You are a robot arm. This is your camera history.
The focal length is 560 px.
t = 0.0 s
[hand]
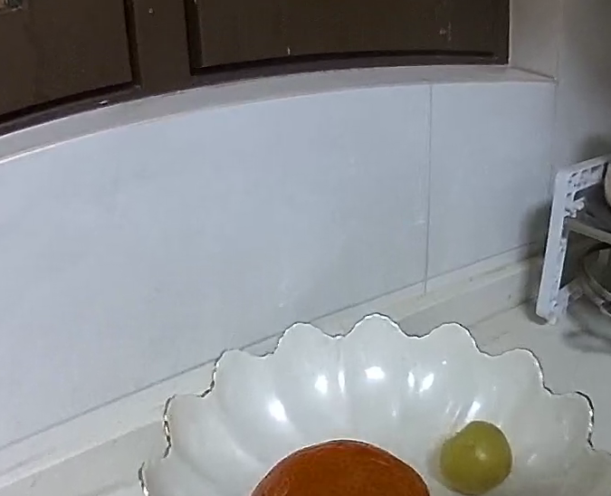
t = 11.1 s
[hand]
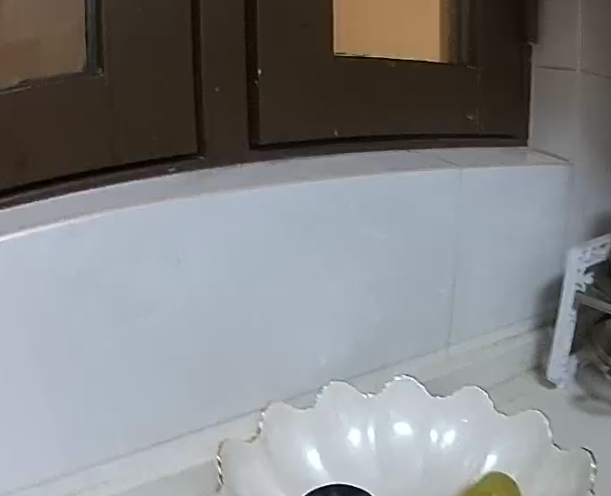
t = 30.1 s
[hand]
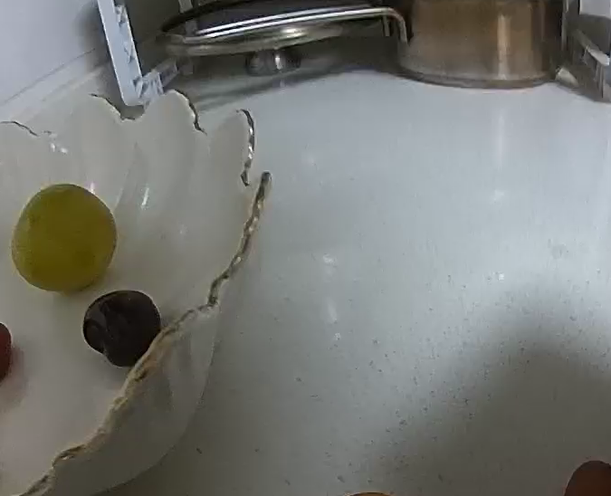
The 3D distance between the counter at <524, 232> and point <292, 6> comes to 14.7 inches.
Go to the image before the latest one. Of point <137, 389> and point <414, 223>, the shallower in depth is point <137, 389>.
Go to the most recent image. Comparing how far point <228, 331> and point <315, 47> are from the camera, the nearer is point <228, 331>.
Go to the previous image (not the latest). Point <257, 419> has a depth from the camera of 17.5 inches.
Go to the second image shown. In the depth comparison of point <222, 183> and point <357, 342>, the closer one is point <222, 183>.
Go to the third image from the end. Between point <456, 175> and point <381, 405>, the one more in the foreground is point <381, 405>.
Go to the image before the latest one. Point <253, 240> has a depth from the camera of 16.1 inches.
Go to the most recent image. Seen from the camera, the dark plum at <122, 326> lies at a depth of 7.4 inches.
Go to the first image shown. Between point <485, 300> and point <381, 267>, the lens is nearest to point <381, 267>.
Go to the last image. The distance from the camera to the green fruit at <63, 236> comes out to 8.7 inches.
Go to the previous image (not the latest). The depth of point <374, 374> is 19.9 inches.
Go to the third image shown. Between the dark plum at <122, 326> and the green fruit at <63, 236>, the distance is 2.4 inches.
